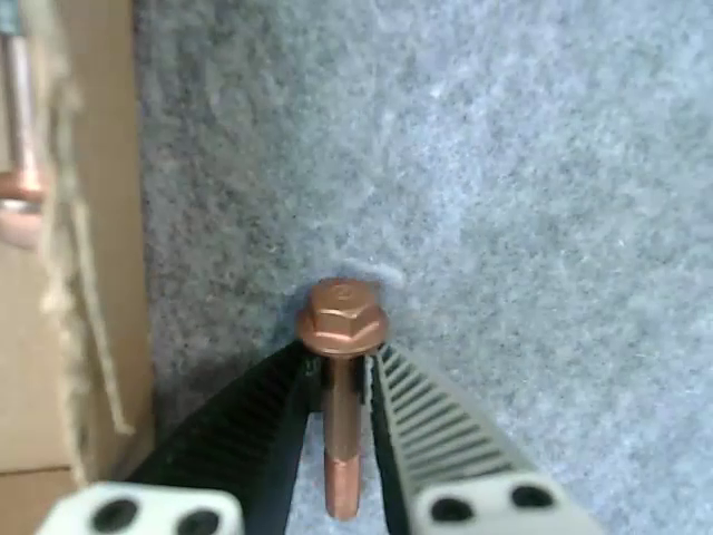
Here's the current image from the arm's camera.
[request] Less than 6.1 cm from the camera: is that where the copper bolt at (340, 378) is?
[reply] nope
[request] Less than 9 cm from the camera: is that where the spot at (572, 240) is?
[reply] nope
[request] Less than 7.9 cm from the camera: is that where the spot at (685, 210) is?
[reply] nope
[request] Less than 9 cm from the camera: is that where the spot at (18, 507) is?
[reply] nope
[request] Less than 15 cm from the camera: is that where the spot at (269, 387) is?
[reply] yep
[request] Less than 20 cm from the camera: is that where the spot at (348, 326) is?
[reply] yep
